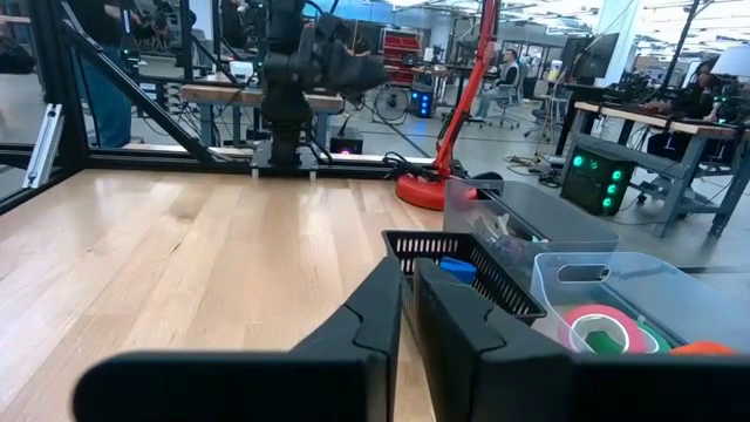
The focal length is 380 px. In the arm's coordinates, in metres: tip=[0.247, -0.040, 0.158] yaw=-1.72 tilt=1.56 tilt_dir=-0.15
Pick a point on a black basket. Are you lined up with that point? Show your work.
Black basket: at (413, 245)
Going straight down, the gripper lands: below the image
Offset right in the image ≈ 0.046 m
Offset up in the image ≈ 0.295 m
Image right, in the arm's axes = (cos(yaw), sin(yaw)) = (cos(-1.72), sin(-1.72)) = (-0.149, -0.989)
Image up, in the arm's axes = (-sin(yaw), cos(yaw)) = (0.989, -0.149)
Move = offset right × image right + offset up × image up = 0.046 × (-0.149, -0.989) + 0.295 × (0.989, -0.149) = (0.285, -0.089) m
New position = tip + move = (0.247, -0.040) + (0.285, -0.089) = (0.532, -0.129) m
Distance to move = √(0.285² + (-0.089)²) = 0.299 m
Lined up (within 0.02 m)? 0.299 ≥ 0.02, so no
